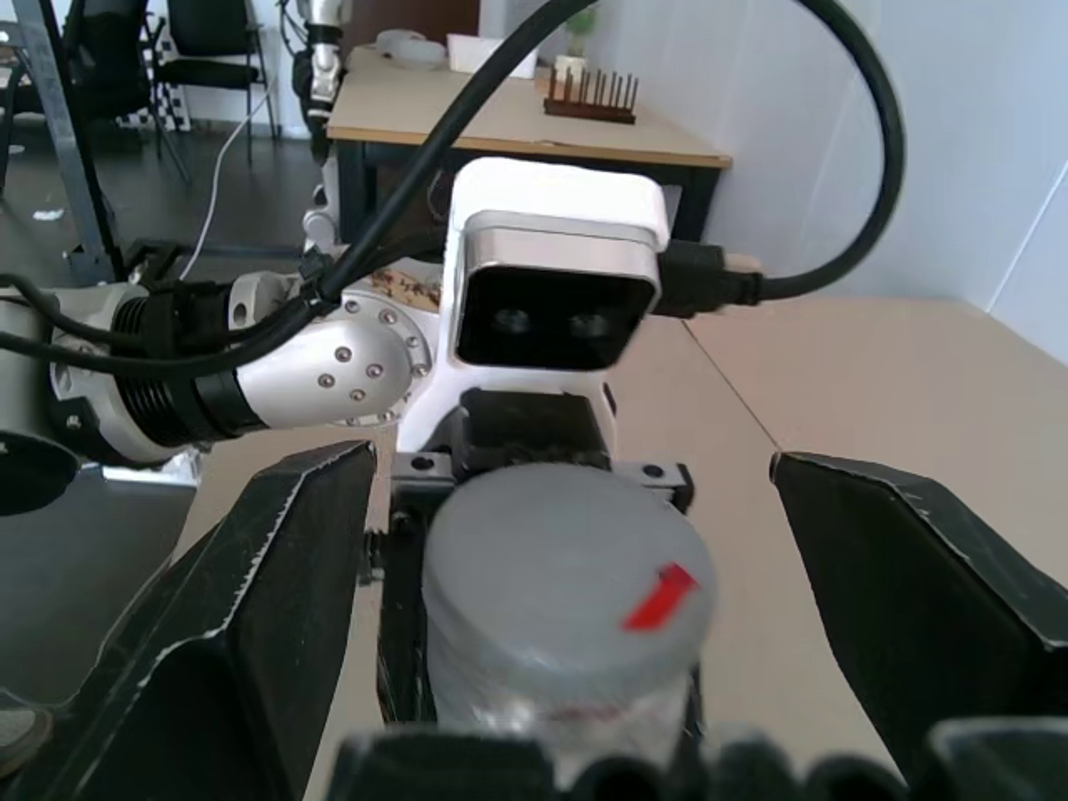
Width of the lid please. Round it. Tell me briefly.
Maybe 4cm.
